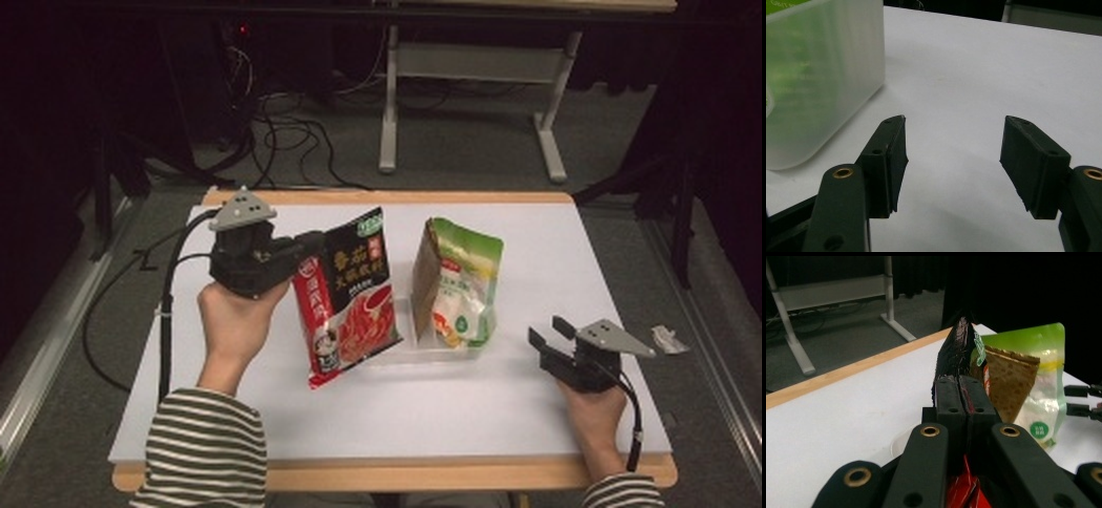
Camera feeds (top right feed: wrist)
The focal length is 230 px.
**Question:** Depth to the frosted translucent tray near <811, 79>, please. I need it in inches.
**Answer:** Somewhere near 5in.

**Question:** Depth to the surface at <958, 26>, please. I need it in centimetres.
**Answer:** Approximately 35cm.

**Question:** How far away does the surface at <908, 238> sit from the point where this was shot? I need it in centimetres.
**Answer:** Roughly 12cm.

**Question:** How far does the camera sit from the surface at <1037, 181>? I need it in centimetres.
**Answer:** That's 8cm.

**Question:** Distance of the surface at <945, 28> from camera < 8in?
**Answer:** no

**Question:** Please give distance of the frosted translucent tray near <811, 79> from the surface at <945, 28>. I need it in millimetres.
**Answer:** My estimate is 260mm.

